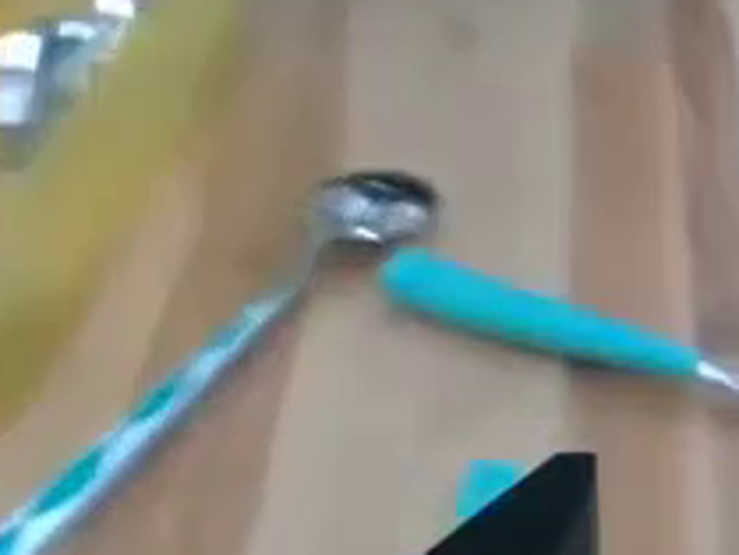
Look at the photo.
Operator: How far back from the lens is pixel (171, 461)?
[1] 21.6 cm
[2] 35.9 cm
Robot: [2] 35.9 cm
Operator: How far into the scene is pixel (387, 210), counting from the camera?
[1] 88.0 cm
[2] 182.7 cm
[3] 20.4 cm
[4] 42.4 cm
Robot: [4] 42.4 cm
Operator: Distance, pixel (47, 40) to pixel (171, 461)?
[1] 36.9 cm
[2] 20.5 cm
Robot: [2] 20.5 cm
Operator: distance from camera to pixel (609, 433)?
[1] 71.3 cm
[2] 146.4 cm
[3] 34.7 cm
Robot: [3] 34.7 cm
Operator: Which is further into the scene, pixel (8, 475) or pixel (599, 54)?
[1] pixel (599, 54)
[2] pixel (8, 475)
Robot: [1] pixel (599, 54)
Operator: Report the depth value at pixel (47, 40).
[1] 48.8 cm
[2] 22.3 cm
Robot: [1] 48.8 cm
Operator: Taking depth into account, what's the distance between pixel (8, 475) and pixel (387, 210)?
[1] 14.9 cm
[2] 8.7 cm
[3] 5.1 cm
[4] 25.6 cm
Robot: [1] 14.9 cm
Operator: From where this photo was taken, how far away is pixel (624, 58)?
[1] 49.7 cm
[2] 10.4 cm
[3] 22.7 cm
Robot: [1] 49.7 cm
